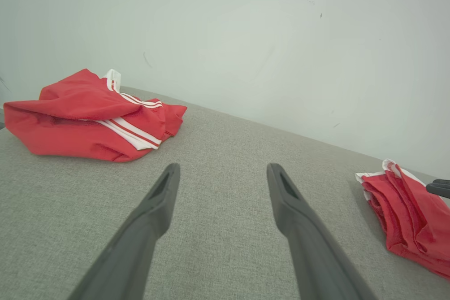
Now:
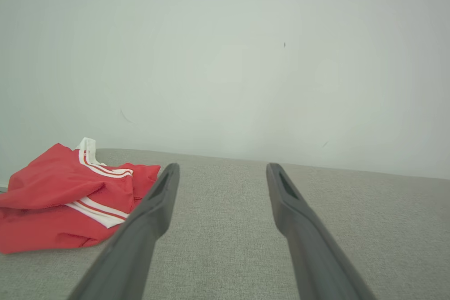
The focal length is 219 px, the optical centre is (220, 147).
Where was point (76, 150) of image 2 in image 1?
[104, 78]
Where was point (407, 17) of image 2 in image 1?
[447, 12]
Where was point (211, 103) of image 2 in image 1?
[236, 61]
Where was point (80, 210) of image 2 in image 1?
[113, 129]
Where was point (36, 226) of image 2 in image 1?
[72, 134]
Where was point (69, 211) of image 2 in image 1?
[103, 127]
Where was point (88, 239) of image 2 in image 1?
[121, 155]
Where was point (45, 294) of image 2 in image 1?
[78, 194]
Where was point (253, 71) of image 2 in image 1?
[284, 36]
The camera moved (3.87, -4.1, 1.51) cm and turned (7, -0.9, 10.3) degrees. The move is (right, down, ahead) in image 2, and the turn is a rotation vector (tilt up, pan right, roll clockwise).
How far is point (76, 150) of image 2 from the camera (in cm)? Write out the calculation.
Same point in image 1: (104, 78)
Lens distortion: small
Without the rotation = (104, 78) rotated by (-7, 0.9, -10.3) degrees = (103, 127)
Disparity in x = 103 - 76 = 27 px
Pixels from centre = 103 - 220 = -117 px
Depth = (focal length · move right - pixels from centre · move ahead) / disparity = (219 · 3.87 - (-117) · 1.51) / 27 = (847.53 - (-176.67)) / 27 = 1024.2 / 27 = 37.9 cm
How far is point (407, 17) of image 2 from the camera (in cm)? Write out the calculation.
Same point in image 1: (447, 12)
Lens distortion: too large to triangulate
Depth ≈ 47.8 cm
